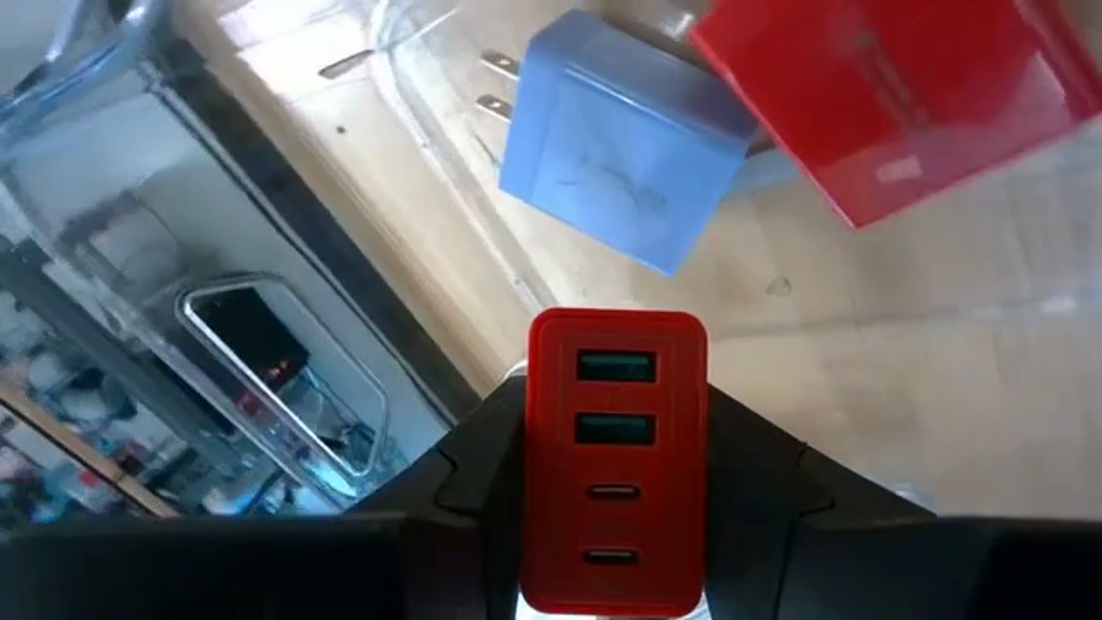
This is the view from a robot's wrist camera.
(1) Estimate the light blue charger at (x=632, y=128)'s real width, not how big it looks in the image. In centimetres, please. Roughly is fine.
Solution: 5
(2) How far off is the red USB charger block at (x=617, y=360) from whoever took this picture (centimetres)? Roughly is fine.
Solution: 8
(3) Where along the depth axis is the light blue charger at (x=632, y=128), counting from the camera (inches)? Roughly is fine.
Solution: 5
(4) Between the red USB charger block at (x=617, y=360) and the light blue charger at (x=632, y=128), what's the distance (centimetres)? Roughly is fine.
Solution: 6
